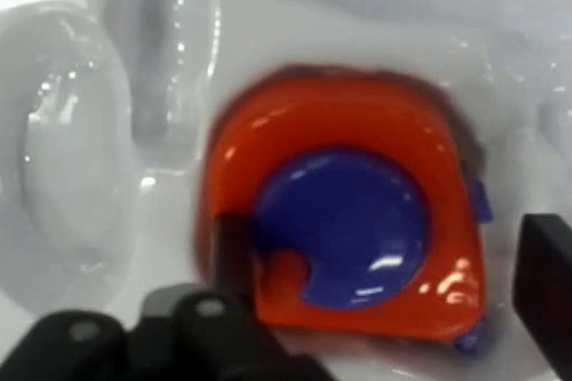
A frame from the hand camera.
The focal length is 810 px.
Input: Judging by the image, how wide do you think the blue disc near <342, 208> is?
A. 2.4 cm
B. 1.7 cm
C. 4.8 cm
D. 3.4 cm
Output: D. 3.4 cm
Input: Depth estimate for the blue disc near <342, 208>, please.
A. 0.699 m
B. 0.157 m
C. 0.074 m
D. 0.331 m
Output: B. 0.157 m
